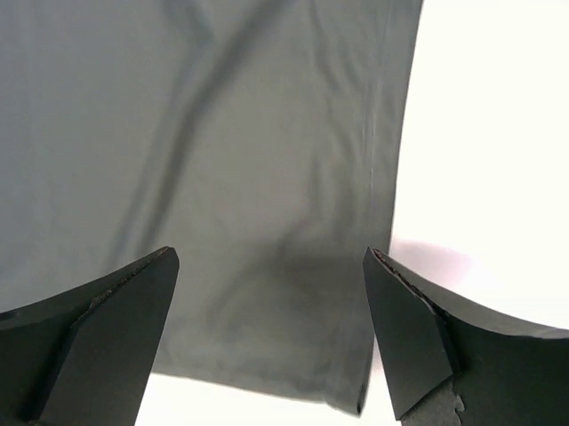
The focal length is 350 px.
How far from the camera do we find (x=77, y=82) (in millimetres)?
240

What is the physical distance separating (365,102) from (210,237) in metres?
0.133

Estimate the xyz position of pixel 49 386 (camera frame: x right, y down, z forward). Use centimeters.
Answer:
(-4.8, 3.4, 6.9)

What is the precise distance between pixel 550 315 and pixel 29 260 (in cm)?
37.2

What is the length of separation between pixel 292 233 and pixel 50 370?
0.167 m

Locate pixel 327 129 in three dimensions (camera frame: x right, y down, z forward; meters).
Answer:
(0.026, -0.054, 0.210)

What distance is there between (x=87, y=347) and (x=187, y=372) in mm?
206

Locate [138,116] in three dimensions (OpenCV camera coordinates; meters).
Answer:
(-0.100, -0.069, 0.235)

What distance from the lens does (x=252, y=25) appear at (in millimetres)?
208

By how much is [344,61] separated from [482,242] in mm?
133

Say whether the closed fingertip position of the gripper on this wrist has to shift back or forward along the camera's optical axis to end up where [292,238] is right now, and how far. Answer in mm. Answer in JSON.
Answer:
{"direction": "forward", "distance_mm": 78}

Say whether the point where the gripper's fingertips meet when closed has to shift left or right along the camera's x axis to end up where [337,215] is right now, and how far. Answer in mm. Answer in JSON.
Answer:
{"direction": "right", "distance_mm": 39}

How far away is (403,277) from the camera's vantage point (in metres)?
0.109

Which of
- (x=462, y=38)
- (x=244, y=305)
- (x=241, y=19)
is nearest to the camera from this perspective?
(x=462, y=38)

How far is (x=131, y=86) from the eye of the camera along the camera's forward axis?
23.2 cm

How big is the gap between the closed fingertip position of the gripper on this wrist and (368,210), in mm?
89

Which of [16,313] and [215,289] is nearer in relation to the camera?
[16,313]

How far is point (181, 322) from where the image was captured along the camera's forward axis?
25.9cm

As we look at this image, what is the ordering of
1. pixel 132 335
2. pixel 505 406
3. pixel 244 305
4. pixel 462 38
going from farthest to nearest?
1. pixel 244 305
2. pixel 462 38
3. pixel 132 335
4. pixel 505 406

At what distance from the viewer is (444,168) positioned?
7.87 inches

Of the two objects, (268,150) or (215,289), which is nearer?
(268,150)

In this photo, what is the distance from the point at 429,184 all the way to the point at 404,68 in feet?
0.221

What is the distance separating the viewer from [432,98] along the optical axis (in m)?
0.194

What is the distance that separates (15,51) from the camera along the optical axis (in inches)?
9.67

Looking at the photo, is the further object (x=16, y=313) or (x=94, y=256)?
(x=94, y=256)

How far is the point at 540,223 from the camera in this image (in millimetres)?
194

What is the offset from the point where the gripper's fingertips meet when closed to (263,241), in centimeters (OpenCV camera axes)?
(-0.8, -0.1, 8.3)
